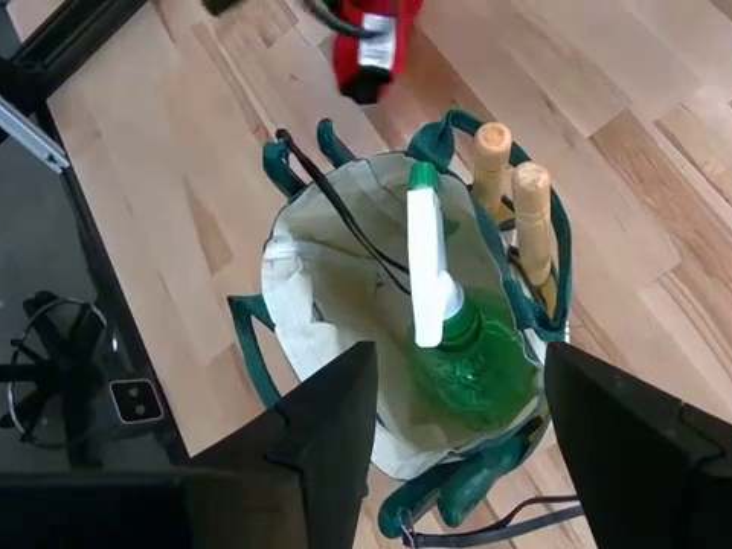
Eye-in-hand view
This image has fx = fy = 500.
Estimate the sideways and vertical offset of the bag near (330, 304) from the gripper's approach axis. 7.0 centimeters to the left / 7.3 centimeters down
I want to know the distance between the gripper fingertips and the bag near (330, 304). Roughly 21.8 centimeters
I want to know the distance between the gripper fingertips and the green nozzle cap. Roughly 15.0 centimeters
